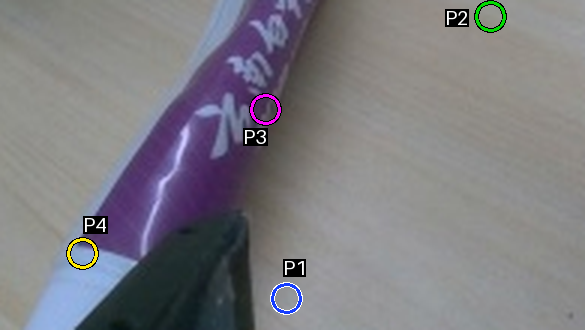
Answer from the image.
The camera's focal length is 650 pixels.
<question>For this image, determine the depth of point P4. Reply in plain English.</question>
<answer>The camera is 12.6cm from point P4.</answer>
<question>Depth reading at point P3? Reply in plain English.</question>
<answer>The depth is 14.6cm.</answer>
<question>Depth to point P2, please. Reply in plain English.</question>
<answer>Its depth is about 18.7cm.</answer>
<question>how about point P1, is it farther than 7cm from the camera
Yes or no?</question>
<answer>yes</answer>
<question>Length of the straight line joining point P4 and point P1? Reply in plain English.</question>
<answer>4.4cm or so.</answer>
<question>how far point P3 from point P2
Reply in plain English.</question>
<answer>approx 8.1cm</answer>
